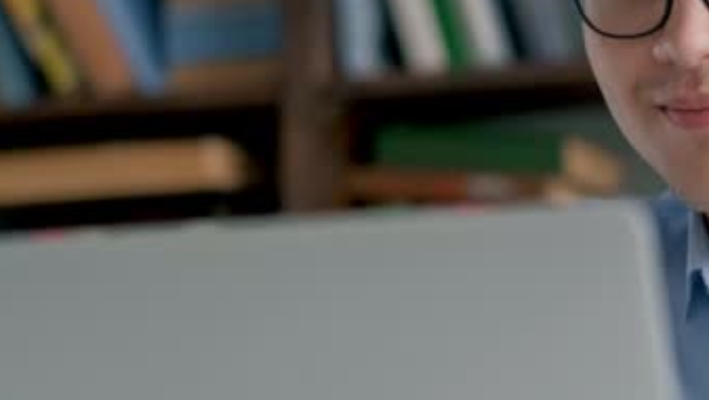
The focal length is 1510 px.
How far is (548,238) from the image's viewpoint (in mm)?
616

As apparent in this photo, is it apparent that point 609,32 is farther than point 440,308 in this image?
Yes

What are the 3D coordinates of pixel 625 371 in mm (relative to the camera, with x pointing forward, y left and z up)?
(615, -112, -71)

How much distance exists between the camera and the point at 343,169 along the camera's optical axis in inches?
88.4

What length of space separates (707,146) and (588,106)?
122 centimetres

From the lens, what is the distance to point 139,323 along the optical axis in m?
0.67

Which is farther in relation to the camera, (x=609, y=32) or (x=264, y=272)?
(x=609, y=32)

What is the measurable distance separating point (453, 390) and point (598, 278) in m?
0.08

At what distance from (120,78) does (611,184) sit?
0.77 metres

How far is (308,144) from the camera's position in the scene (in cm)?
220

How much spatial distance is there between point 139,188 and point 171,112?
13cm

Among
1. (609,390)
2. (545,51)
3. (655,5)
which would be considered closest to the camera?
(609,390)

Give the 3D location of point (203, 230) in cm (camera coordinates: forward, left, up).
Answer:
(66, 7, -1)

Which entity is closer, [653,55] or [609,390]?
[609,390]

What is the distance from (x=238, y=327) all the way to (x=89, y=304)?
67 mm

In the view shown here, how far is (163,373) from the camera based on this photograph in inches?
26.4

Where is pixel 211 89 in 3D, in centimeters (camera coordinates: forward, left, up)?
(228, 21, 17)

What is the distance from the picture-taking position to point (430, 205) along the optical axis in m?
2.20

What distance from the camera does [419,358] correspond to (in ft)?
2.10

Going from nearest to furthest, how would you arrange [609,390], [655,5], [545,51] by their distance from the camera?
[609,390] < [655,5] < [545,51]

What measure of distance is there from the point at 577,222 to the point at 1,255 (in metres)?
0.26

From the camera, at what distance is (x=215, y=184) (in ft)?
7.32

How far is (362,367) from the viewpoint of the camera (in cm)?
65
